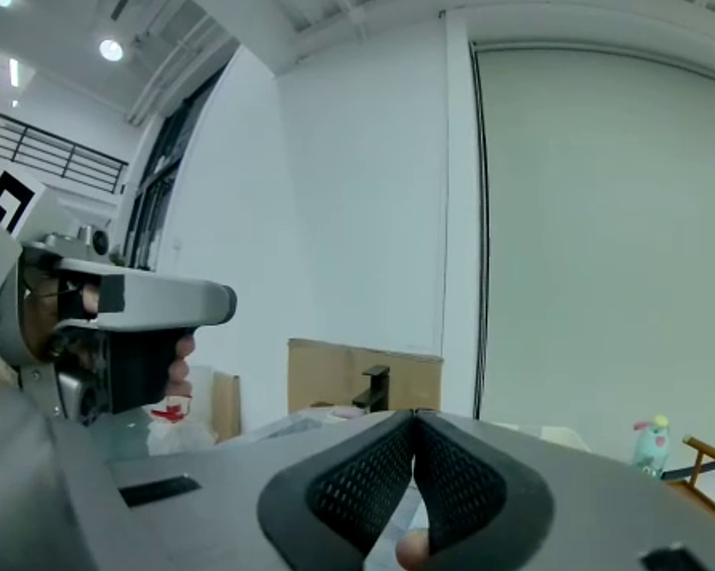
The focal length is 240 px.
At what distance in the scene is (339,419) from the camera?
25.37 inches

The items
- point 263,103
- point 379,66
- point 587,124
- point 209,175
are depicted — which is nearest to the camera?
point 587,124

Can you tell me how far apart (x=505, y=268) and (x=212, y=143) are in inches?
89.79

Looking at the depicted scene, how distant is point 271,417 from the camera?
1006 mm

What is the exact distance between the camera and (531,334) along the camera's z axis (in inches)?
27.59

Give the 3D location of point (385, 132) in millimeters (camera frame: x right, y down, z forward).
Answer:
(92, -645, 920)

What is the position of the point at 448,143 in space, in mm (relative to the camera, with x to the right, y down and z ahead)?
(300, -512, 744)

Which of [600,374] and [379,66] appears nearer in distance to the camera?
[600,374]

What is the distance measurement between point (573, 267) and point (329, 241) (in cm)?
93.9

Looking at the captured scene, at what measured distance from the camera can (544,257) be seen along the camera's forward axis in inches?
27.82

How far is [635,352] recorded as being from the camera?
1.597 ft

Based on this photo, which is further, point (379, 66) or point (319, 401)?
point (379, 66)

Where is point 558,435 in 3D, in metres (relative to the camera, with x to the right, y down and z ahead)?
(0.537, 0.434, 0.458)

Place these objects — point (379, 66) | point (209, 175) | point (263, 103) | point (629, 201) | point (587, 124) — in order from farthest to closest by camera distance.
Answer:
point (209, 175) > point (263, 103) > point (379, 66) > point (587, 124) > point (629, 201)

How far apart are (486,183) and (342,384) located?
956 millimetres

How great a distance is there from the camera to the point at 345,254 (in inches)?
36.02

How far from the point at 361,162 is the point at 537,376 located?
3.543ft

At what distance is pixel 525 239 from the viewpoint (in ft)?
2.458

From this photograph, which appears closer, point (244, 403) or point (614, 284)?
point (614, 284)

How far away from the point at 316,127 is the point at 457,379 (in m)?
1.295

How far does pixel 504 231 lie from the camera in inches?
31.15

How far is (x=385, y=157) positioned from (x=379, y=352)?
28.93 inches

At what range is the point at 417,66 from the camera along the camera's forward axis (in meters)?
0.907
